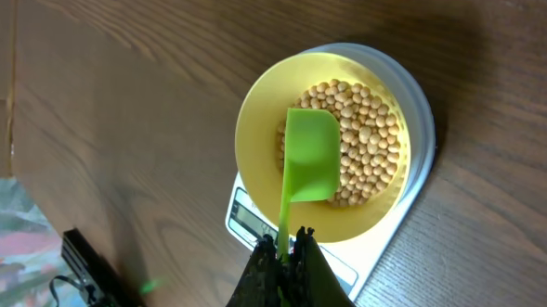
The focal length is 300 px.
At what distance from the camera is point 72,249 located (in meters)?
0.561

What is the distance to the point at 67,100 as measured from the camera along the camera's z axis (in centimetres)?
55.4

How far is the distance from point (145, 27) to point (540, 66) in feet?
1.363

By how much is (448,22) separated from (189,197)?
12.75 inches

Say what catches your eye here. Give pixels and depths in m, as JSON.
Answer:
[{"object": "bright green scoop", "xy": [310, 157], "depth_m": 0.120}]

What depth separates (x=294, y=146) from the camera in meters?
0.121

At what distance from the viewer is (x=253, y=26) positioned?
0.301 m

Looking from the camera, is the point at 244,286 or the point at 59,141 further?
the point at 59,141

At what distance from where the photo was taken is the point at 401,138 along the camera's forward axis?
19.2cm

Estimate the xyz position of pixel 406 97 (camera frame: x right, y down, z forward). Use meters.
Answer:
(0.086, -0.036, 0.193)

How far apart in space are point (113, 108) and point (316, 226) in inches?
15.61

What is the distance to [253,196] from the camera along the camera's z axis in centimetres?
21.7

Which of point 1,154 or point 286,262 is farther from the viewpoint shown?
point 1,154

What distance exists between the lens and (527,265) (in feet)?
0.641

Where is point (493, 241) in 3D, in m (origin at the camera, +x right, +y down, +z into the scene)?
(0.153, 0.061, 0.205)

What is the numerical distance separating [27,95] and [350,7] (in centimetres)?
73.3

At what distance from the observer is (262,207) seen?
0.702ft

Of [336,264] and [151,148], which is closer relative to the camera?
[336,264]
